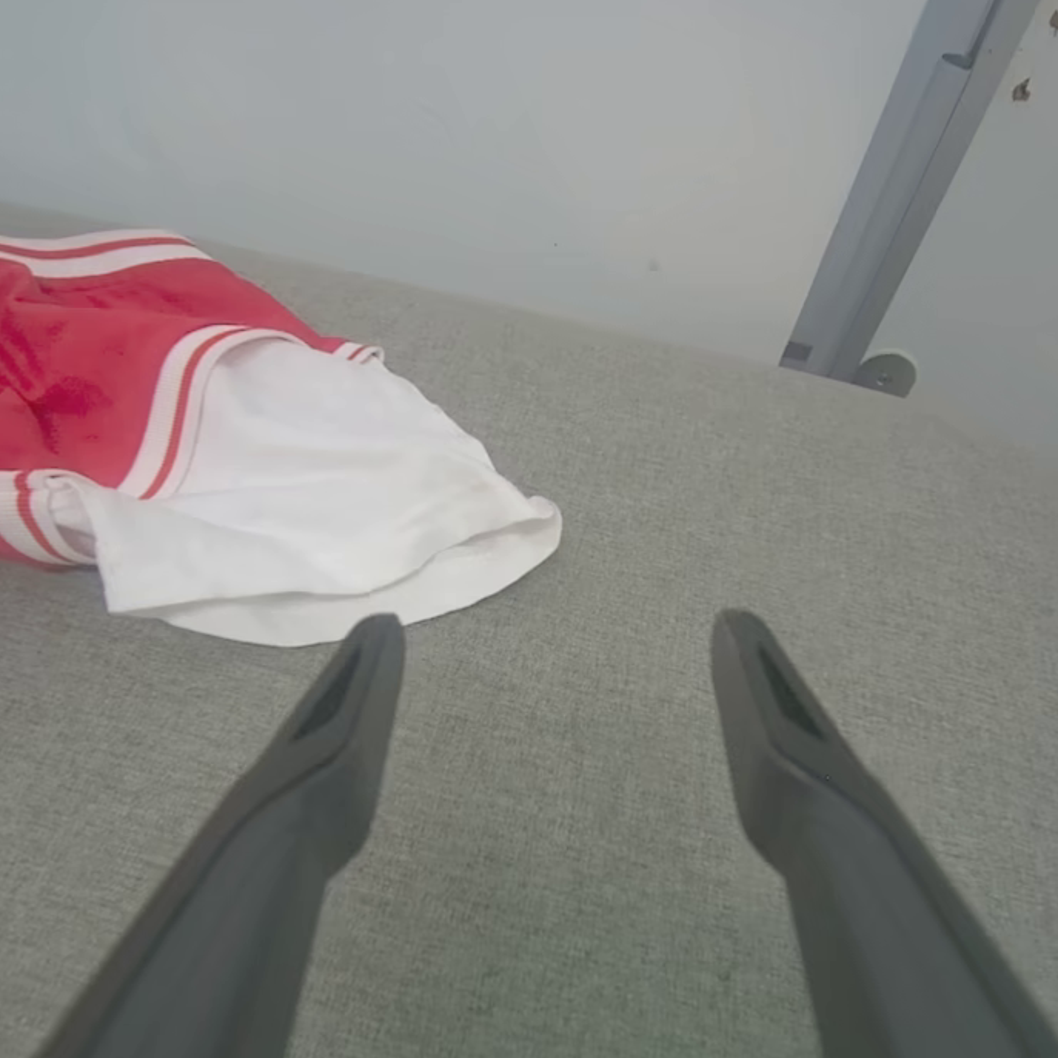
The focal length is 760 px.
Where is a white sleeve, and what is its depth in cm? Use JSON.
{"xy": [347, 515], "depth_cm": 22.9}
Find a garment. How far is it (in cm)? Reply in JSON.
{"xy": [53, 399], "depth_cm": 24.5}
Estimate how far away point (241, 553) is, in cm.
21.8
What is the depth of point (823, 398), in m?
0.328
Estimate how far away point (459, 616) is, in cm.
22.4
